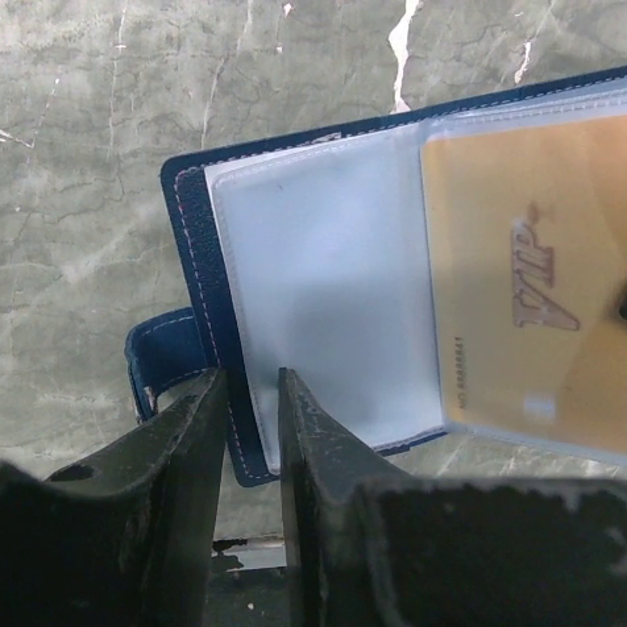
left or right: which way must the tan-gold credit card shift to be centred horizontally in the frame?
Left
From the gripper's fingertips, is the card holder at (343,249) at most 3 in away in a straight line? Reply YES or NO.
YES
